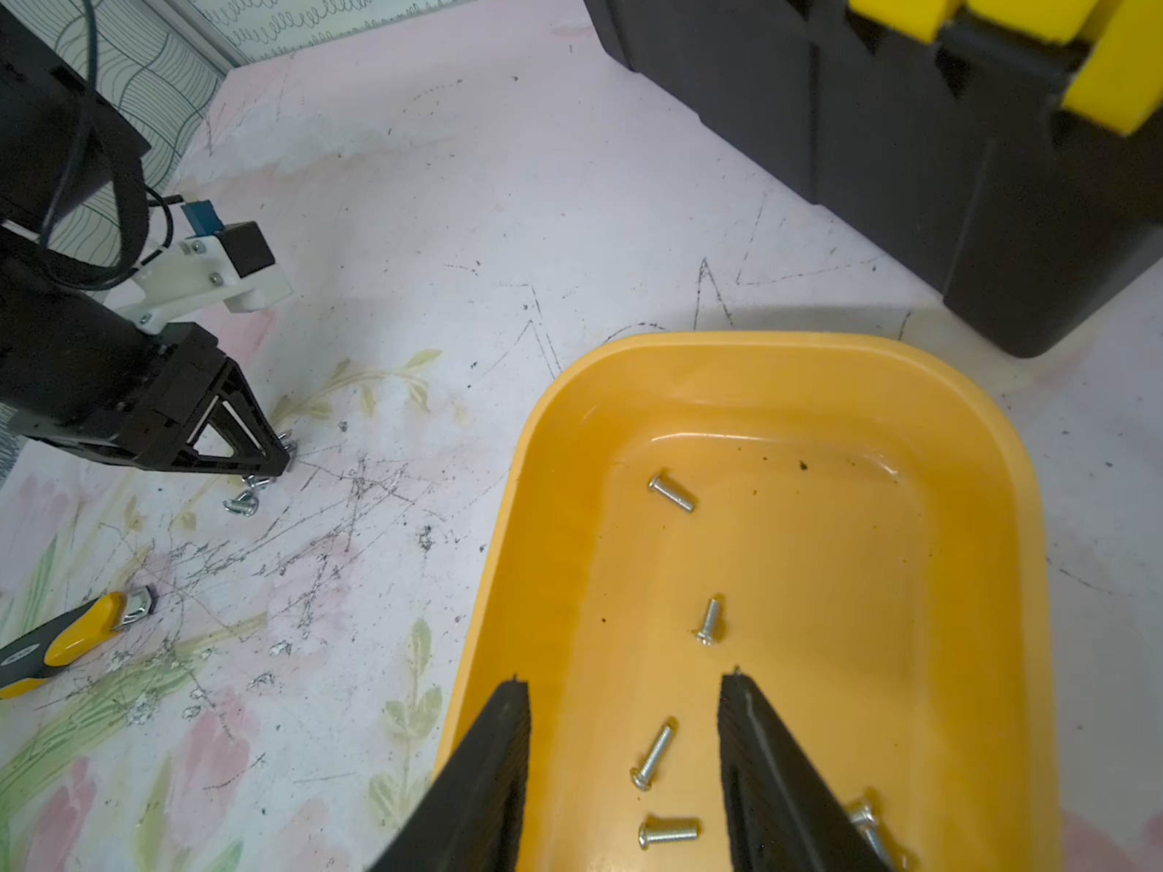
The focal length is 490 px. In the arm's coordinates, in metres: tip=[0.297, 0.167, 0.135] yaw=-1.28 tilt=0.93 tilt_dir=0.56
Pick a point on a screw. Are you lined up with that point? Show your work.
Screw: pixel (642, 776)
Spot straight below the gripper: (720, 683)
Error right in the picture ~ -0.032 m
Error up in the picture ~ -0.031 m
Picture right, in the arm's axes = (cos(yaw), sin(yaw)) = (cos(-1.28), sin(-1.28)) = (0.287, -0.958)
Picture up, in the arm's axes = (-sin(yaw), cos(yaw)) = (0.958, 0.287)
Move = error right * picture right + error up * picture up = -0.032 * (0.287, -0.958) + (-0.031) * (0.958, 0.287) = (-0.039, 0.022) m
Goal = tip + move = (0.297, 0.167) + (-0.039, 0.022) = (0.258, 0.189) m
Distance to move = sqrt((-0.039)**2 + 0.022**2) = 0.045 m
Lined up (within 0.02 m)? 0.045 >= 0.02, so no
